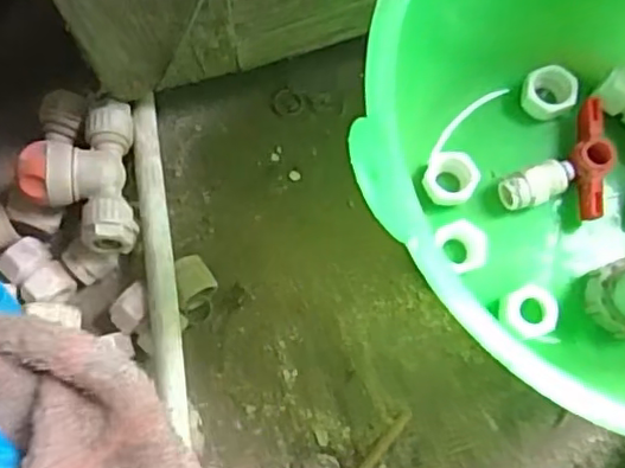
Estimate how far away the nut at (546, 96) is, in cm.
45.3
